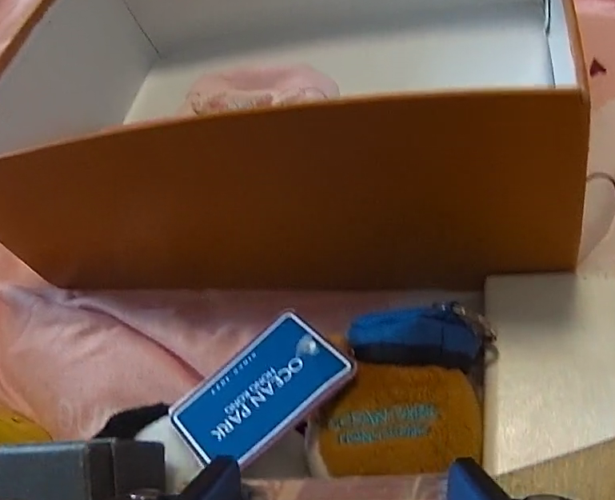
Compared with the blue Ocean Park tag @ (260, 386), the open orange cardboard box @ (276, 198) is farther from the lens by 0.032 metres.
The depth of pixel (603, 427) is 0.190 metres.
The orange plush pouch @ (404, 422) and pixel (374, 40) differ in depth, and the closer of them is the orange plush pouch @ (404, 422).
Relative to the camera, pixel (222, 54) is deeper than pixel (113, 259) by 0.127 metres.
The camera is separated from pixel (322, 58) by 0.386 metres.
